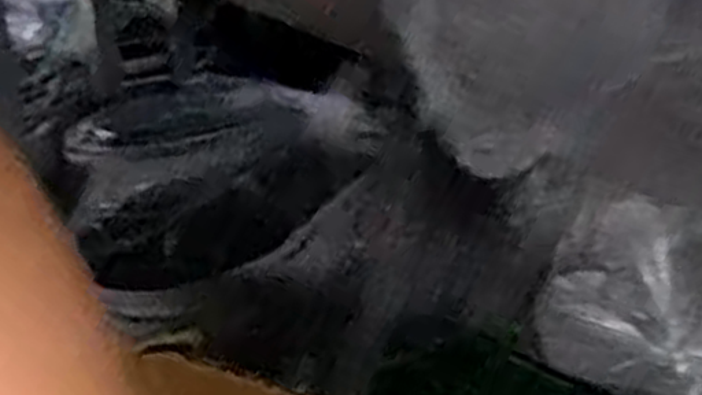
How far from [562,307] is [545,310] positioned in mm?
14

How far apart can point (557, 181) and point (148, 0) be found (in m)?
0.288

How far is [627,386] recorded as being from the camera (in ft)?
2.202

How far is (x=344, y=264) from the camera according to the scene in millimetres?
710

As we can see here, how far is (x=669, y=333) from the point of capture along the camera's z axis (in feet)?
2.106

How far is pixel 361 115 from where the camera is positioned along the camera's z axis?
0.697 meters

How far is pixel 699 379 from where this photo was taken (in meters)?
0.650

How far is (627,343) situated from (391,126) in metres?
0.207

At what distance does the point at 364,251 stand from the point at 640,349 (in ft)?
0.624

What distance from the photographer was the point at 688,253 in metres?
0.633

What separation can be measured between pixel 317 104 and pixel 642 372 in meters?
0.278

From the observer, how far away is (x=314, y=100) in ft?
2.332

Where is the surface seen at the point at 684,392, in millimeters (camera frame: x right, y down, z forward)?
(214, 125, 654)

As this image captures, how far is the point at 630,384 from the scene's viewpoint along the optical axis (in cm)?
67.0

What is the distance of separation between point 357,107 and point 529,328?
0.187 meters

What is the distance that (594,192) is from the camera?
2.194 feet

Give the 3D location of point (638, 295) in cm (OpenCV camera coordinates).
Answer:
(17.8, 6.1, 63.8)

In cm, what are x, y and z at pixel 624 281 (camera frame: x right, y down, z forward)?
(17.0, 5.2, 63.9)
